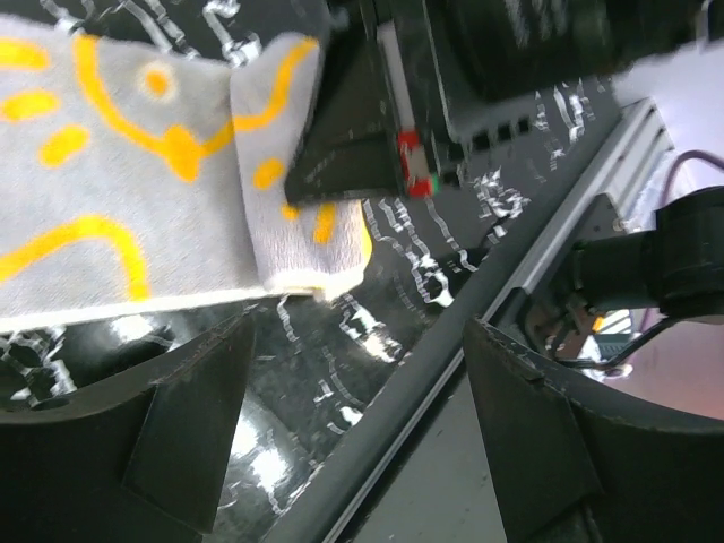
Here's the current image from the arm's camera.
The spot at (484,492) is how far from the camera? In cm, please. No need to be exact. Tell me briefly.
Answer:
The distance between the lens and the spot at (484,492) is 30cm.
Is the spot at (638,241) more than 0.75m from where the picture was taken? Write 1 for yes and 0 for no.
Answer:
0
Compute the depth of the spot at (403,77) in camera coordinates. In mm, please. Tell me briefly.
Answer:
From the viewpoint of this photo, the spot at (403,77) is 125mm away.
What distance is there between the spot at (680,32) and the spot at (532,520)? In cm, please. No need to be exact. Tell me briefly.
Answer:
The Euclidean distance from the spot at (680,32) to the spot at (532,520) measures 12cm.
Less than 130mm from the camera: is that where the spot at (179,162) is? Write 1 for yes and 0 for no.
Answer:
0
